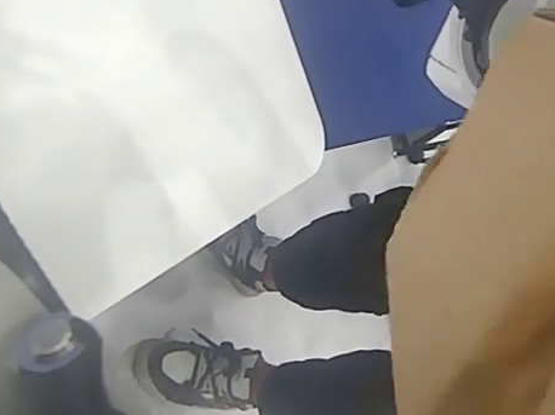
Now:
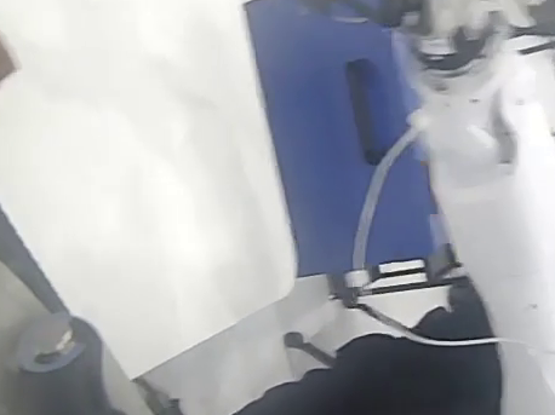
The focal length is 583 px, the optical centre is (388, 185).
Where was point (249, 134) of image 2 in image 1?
out of view
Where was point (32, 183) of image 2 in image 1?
out of view
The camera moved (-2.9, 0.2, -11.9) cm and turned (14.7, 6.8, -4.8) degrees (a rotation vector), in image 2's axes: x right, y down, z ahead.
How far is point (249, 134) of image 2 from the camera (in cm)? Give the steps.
Same point in image 1: out of view, so can't triangulate
Depth ≈ 67.7 cm
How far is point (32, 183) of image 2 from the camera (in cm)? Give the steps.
Same point in image 1: out of view, so can't triangulate
Depth ≈ 40.8 cm
